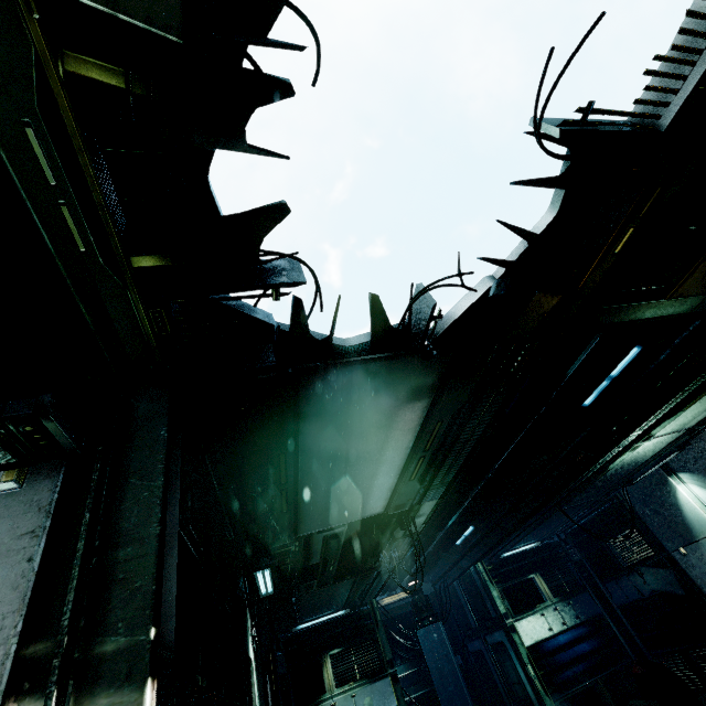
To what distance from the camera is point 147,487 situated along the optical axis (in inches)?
69.7

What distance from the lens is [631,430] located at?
248 inches

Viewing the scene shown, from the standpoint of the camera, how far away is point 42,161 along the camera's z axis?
1.37m

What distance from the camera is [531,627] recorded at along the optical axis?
417 inches

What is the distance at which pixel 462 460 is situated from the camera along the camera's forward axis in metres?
4.94

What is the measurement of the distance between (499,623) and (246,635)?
969cm

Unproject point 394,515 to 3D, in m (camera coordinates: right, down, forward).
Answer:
(0.66, 2.61, 5.66)

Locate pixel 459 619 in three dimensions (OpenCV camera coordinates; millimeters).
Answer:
(4005, 10023, 13281)

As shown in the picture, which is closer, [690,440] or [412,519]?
[412,519]

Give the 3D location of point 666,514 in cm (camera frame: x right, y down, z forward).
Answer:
(815, 420, 916)

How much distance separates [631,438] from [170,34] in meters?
8.57

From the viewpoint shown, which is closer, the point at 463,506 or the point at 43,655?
the point at 43,655

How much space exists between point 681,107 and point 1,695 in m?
4.13

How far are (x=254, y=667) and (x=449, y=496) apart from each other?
14.8 feet

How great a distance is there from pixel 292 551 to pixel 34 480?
14.5 ft

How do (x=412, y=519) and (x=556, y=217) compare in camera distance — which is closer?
(x=556, y=217)

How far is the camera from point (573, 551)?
11.9 meters

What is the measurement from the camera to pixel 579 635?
419 inches

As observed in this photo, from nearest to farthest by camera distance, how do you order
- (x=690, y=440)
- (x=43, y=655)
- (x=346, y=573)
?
(x=43, y=655)
(x=346, y=573)
(x=690, y=440)

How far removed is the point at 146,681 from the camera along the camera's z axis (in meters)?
1.28

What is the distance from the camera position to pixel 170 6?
3.86ft

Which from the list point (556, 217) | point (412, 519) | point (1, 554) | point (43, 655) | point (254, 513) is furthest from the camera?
point (412, 519)

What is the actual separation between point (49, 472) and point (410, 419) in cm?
291
